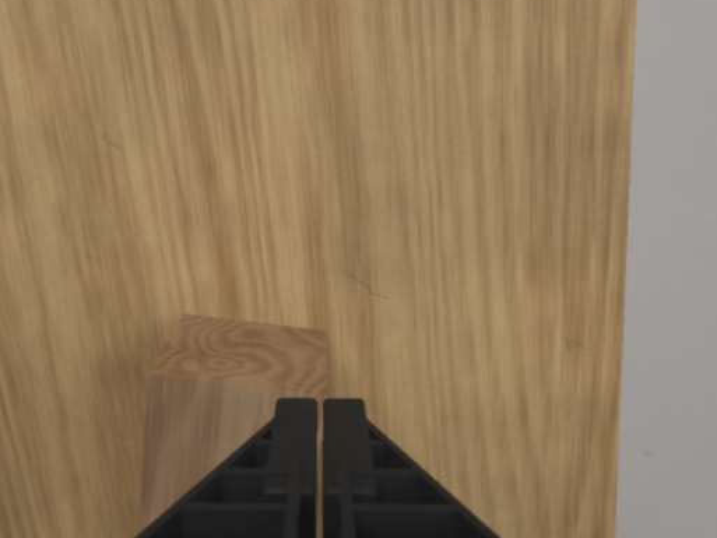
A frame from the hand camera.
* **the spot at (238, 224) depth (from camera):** 21 centimetres
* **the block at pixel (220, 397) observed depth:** 17 centimetres
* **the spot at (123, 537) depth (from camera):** 24 centimetres
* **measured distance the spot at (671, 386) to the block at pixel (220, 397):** 15 centimetres
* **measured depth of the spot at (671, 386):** 23 centimetres
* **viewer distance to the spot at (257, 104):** 20 centimetres
